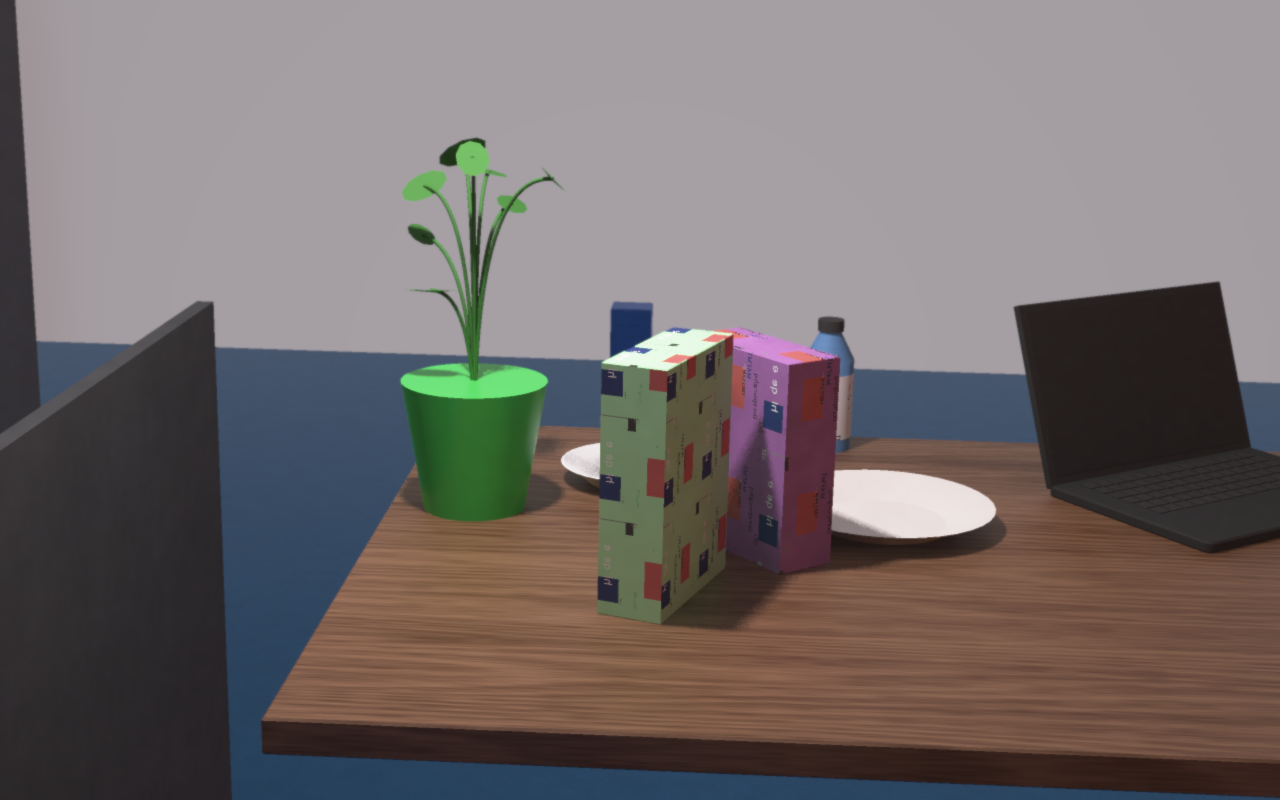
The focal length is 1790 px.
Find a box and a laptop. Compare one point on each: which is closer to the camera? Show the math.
Box: pixel (663, 472), depth ≈ 149.0 cm
Laptop: pixel (1148, 415), depth ≈ 199.2 cm
Depths: 149.0 < 199.2
Closer to the camera: box
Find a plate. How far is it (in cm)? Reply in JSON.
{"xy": [903, 507], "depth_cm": 184.5}
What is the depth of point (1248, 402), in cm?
618.4
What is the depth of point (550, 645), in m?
1.474
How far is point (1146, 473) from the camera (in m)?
1.954
